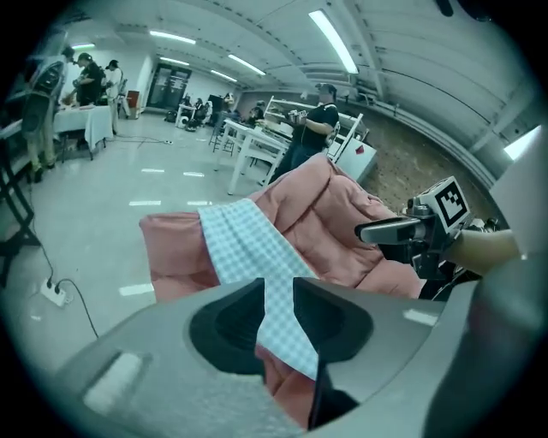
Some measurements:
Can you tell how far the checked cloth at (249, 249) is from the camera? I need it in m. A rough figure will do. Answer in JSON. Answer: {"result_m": 0.3}
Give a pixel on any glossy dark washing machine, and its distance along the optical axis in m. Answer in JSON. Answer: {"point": null, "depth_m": null}
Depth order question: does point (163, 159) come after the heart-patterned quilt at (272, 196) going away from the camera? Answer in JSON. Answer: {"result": null}
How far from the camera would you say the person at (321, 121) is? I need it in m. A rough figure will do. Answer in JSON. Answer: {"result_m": 1.3}
